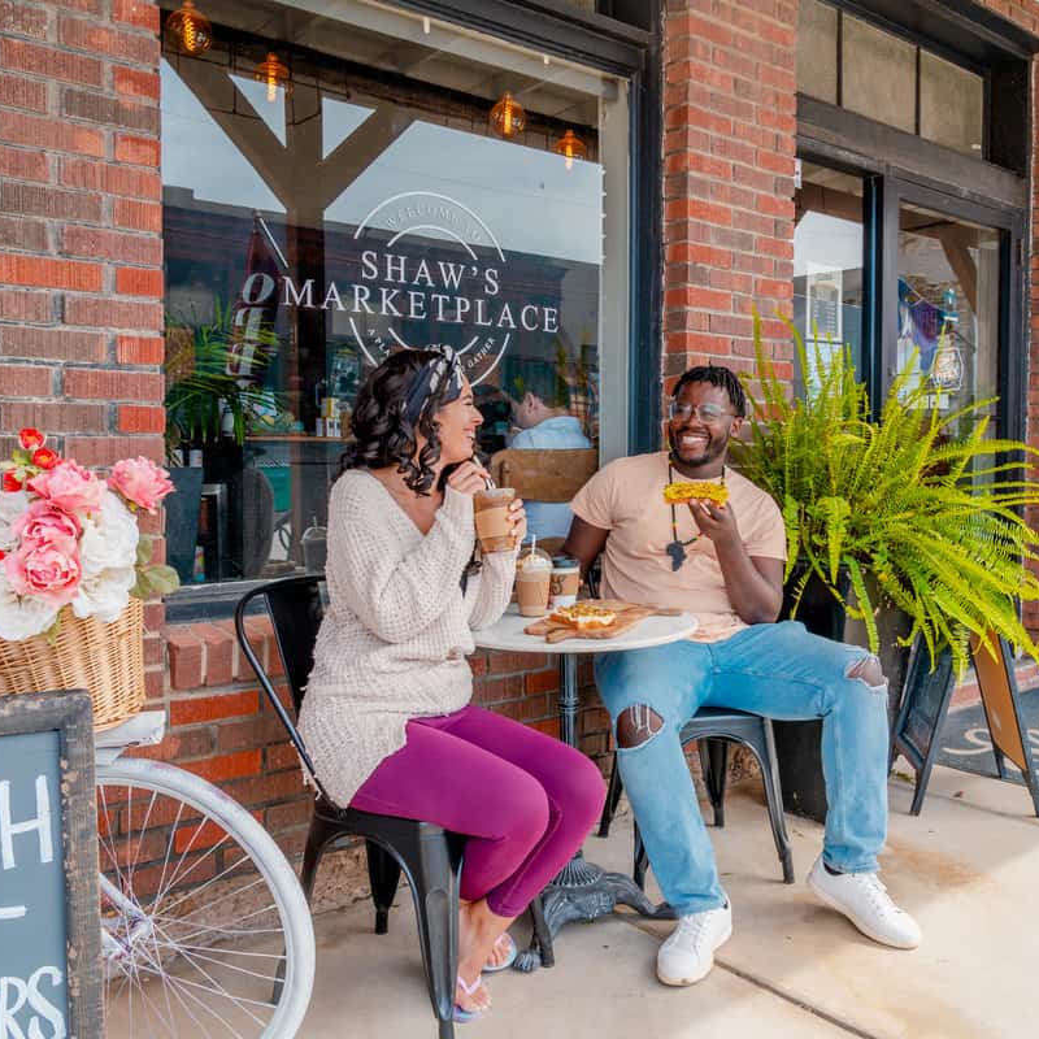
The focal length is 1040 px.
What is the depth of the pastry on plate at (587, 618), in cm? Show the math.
Edge pixels: (552, 623), (615, 607)
True size: about 14.3 cm
Size in the image = sqrt((615 - 552)^2 + (623 - 607)^2) = 65 px
Depth = focal length * true size / size in the image = 1040 * 14.3 / 65 = 228.8 cm
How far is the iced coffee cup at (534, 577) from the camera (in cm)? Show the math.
Edge pixels: (535, 544), (528, 617)
True size: about 17.4 cm
Size in the image = sqrt((535 - 528)^2 + (617 - 544)^2) = 73 px
Depth = focal length * true size / size in the image = 1040 * 17.4 / 73 = 247.9 cm
